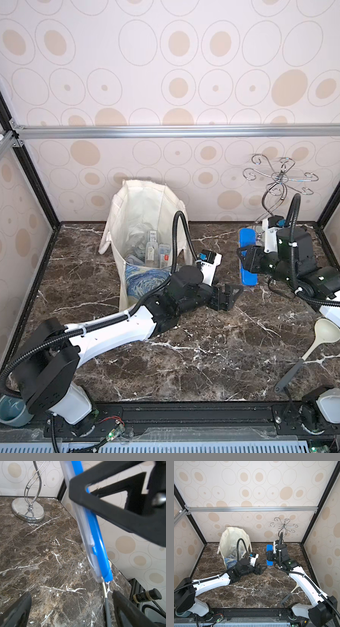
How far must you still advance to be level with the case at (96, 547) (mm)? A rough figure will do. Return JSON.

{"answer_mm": 17}

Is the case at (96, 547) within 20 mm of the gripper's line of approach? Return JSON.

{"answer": false}

